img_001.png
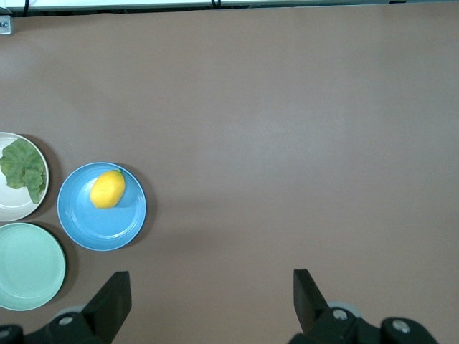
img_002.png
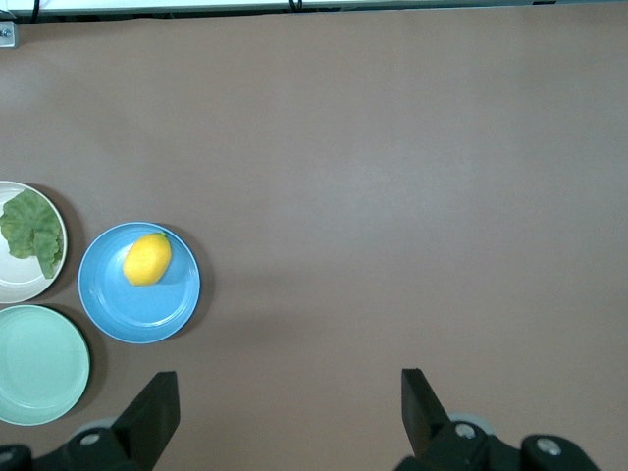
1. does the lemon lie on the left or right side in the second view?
left
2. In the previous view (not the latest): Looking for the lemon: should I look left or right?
left
